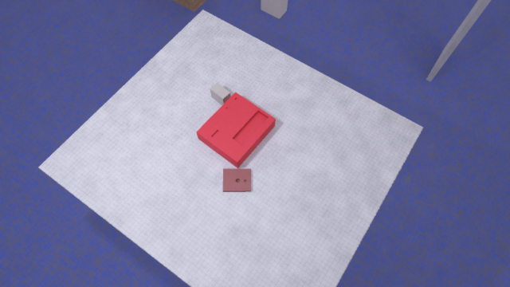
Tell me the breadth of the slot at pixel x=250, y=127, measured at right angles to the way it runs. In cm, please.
approximately 4 cm

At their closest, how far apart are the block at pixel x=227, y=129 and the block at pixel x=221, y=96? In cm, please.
approximately 1 cm

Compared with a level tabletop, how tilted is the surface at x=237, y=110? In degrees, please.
approximately 0°

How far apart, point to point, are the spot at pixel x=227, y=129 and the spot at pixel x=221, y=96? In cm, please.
approximately 13 cm

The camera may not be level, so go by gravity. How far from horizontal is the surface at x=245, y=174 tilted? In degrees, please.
approximately 0°

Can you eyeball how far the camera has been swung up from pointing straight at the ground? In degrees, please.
approximately 27°

